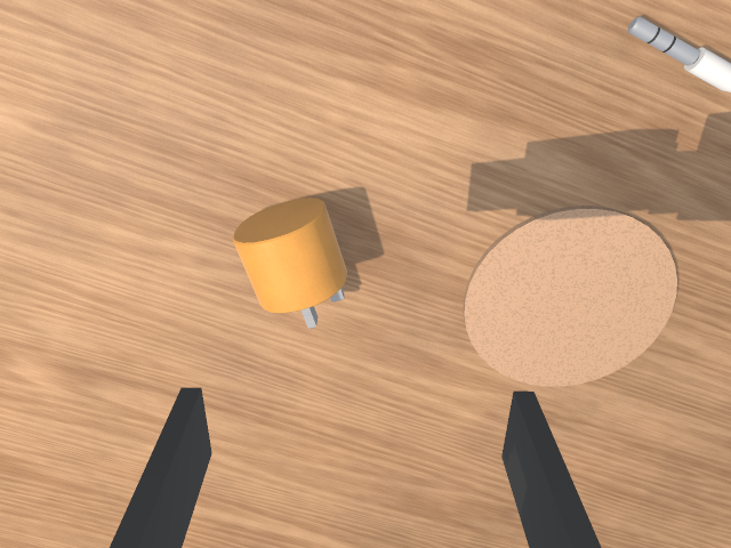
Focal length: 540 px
**Which lies at the greater depth: the plug at [292, 257] or the coaster at [569, 296]? Return JSON.**
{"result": "coaster"}

**the point at [356, 355] further from lens than the point at [274, 528]
Return JSON.**
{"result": false}

**Which one's further back, the point at [380, 456] or the point at [495, 234]? Return JSON.**
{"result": "point at [380, 456]"}

**Is the point at [452, 347] farther from the camera than the point at [627, 187], or is it the other way around? Return JSON.**
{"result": "point at [452, 347]"}

